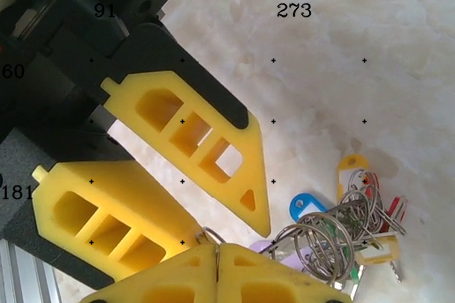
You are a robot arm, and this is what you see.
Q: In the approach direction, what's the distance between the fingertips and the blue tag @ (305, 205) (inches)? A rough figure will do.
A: roughly 5 in
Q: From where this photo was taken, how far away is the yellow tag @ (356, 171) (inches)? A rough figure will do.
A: roughly 10 in
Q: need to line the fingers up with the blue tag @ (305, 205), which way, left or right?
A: right
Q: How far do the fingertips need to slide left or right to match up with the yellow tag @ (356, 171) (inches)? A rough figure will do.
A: right by 4 in
